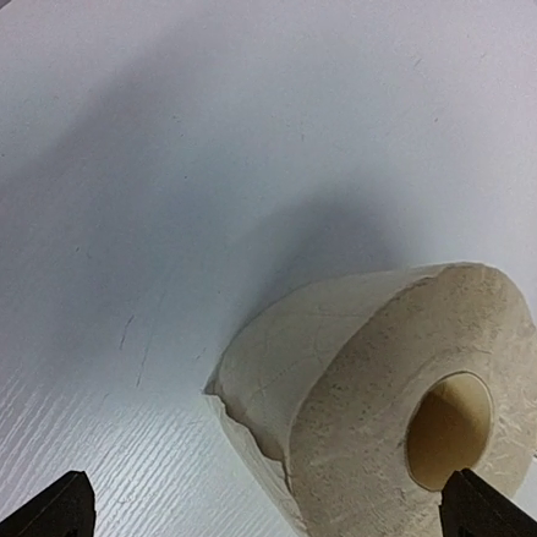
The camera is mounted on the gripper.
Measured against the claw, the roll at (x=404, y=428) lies right.
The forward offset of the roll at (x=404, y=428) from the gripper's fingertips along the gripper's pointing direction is 2.5 centimeters.
